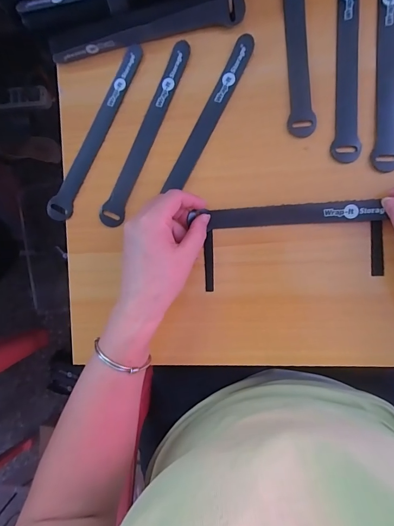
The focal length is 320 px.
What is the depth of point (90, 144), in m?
0.351
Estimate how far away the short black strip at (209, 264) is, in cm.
33.3
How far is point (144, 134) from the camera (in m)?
0.342
